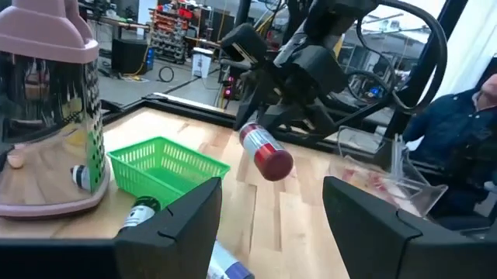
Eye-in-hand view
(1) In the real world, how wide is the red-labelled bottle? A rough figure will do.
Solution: Around 33 mm.
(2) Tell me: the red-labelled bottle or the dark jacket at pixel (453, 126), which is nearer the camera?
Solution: The red-labelled bottle.
